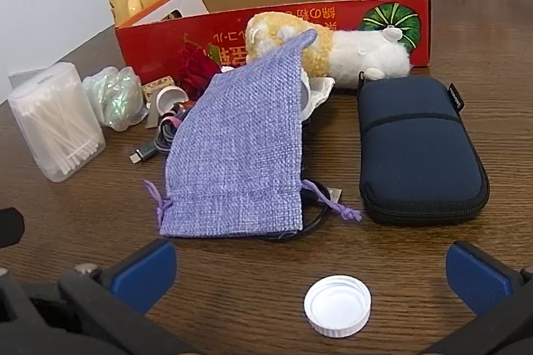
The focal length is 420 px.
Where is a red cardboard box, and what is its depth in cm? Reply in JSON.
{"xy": [400, 0], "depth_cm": 35.0}
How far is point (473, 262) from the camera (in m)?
0.11
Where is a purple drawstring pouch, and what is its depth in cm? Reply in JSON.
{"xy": [233, 164], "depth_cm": 24.0}
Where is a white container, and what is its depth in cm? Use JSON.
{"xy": [59, 126], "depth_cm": 29.5}
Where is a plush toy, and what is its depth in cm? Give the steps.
Position in the image: (341, 53)
Opposite edges: (246, 41), (409, 62)
Size in the image = √((409 − 246)² + (62 − 41)²) = 164 px
True size ≈ 13.1 cm
Distance from the camera = focal length × true size / size in the image = 420 × 13.1 / 164 = 33.5 cm
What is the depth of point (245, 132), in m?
0.24
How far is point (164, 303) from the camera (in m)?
0.20
